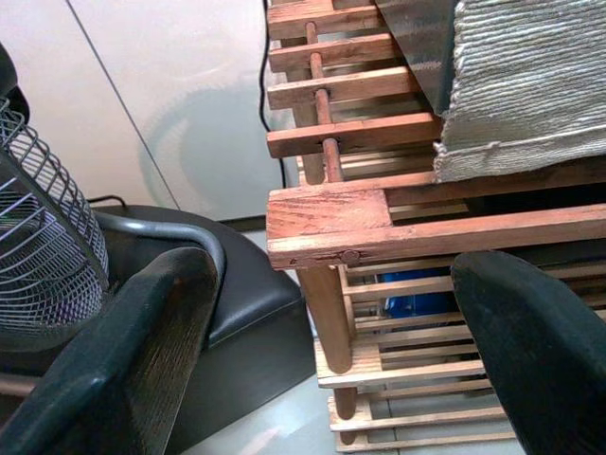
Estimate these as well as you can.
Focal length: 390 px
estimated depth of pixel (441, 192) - 0.184m
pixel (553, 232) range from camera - 0.169m
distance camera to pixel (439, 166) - 0.154m
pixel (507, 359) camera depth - 0.077m
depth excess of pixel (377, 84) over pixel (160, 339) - 0.177m
